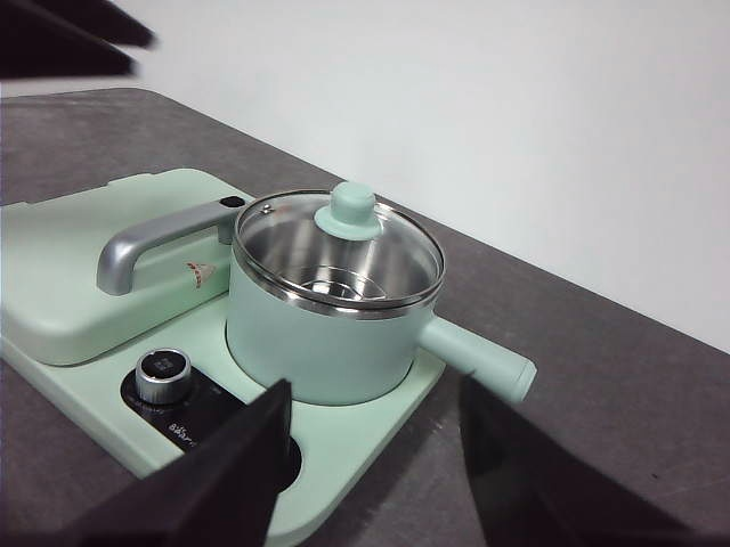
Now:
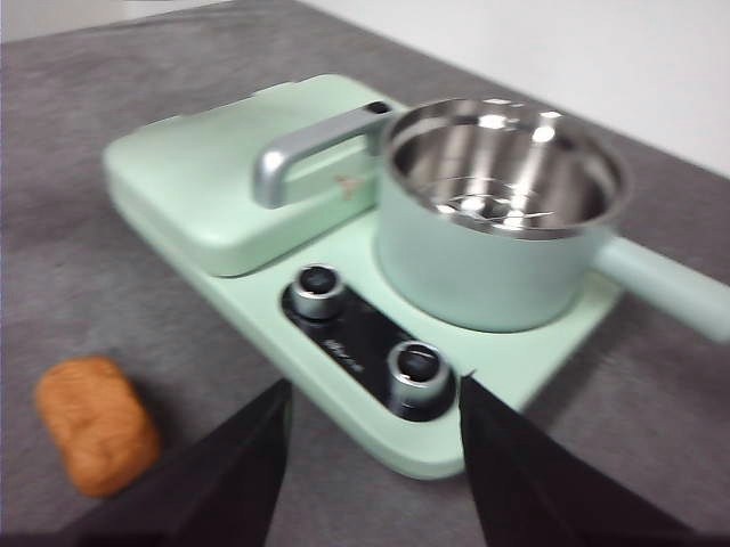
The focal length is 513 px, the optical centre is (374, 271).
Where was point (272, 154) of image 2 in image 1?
[121, 243]
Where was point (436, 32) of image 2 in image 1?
[294, 135]
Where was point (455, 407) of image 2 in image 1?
[302, 477]
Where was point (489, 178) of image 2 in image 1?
[333, 266]
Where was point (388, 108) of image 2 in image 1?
[243, 202]
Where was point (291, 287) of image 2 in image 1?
[135, 373]
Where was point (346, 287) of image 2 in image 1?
[193, 370]
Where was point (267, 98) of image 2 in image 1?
[121, 188]
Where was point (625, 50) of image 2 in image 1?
[450, 161]
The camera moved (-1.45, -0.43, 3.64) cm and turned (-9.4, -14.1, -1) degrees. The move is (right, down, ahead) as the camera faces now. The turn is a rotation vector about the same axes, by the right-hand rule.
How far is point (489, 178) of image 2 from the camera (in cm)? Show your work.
In image 1: (333, 266)
Lens distortion: small
With the camera's turn undone = (333, 266) rotated by (9.4, 14.1, 1) degrees = (462, 180)
Disparity in x = 462 - 489 = -27 px
Pixels from centre = 462 - 374 = 88 px
Depth = (focal length * move right - pixels from centre * move ahead) / disparity = (513 * (-1.45) - 88 * 3.64) / (-27) = (-743.85 - 320.32) / (-27) = -1064.17 / (-27) = 39.4 cm
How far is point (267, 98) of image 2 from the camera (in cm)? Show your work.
In image 1: (121, 188)
Lens distortion: small
With the camera's turn undone = (121, 188) rotated by (9.4, 14.1, 1) degrees = (259, 106)
Disparity in x = 259 - 267 = -8 px, too small to triangulate
Depth: about 47.9 cm
